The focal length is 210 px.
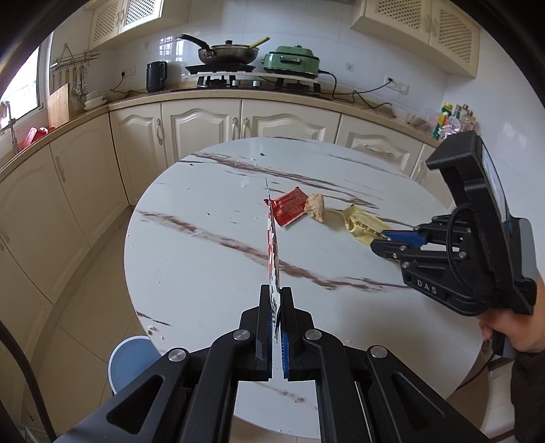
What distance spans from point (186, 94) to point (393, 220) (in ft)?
3.192

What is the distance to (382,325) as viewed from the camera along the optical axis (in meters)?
0.170

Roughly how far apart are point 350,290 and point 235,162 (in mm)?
294

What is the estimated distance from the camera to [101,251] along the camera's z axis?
104.3 centimetres

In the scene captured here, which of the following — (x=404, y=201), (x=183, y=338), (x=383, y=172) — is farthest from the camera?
(x=383, y=172)

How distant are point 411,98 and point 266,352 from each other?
1.678 m

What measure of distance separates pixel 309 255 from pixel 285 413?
15.5 centimetres

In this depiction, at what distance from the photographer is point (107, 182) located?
998 millimetres

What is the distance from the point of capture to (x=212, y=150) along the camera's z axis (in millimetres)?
403

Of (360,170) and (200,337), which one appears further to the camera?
(360,170)

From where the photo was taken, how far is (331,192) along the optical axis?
1.070 feet

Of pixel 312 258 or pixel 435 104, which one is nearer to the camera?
pixel 312 258

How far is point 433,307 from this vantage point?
0.606 ft

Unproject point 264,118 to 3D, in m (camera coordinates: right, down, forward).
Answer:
(-0.045, -0.514, 0.822)

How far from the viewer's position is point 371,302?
188 millimetres

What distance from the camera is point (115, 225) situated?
1178mm

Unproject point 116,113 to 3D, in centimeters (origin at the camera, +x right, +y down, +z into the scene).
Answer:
(-89.9, -71.1, 81.5)

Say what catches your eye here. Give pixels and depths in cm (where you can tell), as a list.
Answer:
- round marble table (204, 256): 20.6 cm
- yellow wrapper (360, 223): 24.0 cm
- green cooker (291, 63): 70.7 cm
- red-and-white checkered wrapper (272, 245)
